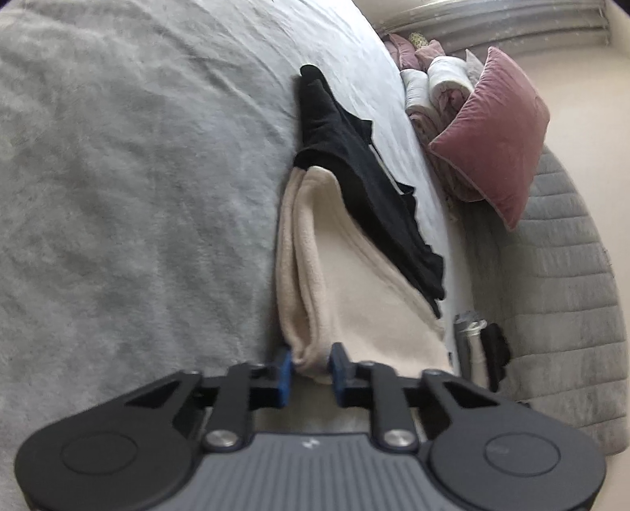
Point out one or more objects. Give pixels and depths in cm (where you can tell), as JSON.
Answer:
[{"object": "black garment", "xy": [366, 188]}, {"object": "grey bed", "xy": [131, 175], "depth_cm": 10.3}]

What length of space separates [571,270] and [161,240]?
1.238 m

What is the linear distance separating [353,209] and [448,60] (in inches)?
49.12

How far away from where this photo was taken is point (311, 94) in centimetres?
24.6

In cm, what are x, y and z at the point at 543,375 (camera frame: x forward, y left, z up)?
(67.9, -70.8, -35.0)

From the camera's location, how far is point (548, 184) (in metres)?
1.044

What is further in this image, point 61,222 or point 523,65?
point 523,65

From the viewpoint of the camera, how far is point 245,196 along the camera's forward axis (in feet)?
0.527

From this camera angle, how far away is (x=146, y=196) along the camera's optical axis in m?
0.108

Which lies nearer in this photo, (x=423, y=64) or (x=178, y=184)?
(x=178, y=184)

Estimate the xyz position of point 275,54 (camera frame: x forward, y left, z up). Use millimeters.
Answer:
(235, 35, 188)

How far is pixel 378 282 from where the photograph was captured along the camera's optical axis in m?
0.261

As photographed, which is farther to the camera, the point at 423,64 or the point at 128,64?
the point at 423,64

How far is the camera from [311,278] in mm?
159

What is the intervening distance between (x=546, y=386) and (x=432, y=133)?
2.946ft

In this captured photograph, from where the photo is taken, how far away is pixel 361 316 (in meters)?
0.219

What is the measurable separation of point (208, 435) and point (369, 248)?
0.227 meters

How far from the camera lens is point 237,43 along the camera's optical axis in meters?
0.188
